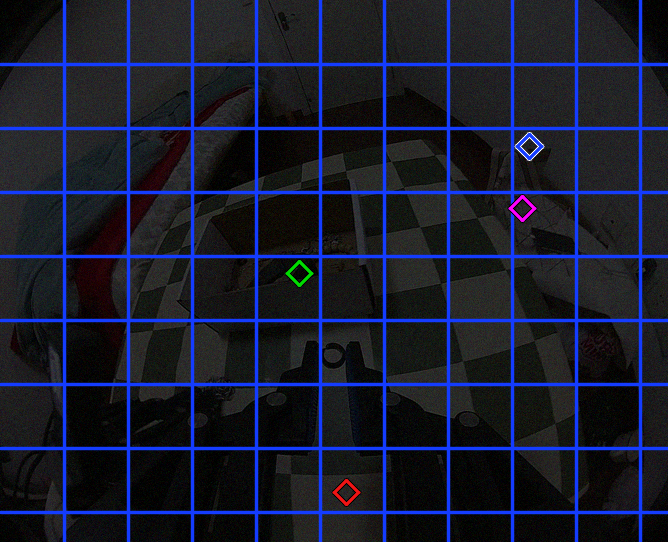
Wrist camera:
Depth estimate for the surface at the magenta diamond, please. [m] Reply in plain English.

The surface at the magenta diamond is at a depth of 0.547 m.

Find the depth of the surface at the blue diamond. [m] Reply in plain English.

The image puts the surface at the blue diamond at a depth of 0.661 m.

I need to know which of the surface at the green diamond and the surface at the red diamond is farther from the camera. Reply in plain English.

From the camera's viewpoint, the farther of the surface at the green diamond and the surface at the red diamond is the surface at the green diamond.

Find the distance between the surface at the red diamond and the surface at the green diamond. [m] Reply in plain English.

The surface at the red diamond and the surface at the green diamond are 0.197 m apart.

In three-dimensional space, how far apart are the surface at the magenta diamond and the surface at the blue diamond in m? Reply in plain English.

The straight-line distance between the surface at the magenta diamond and the surface at the blue diamond is 0.407 m.

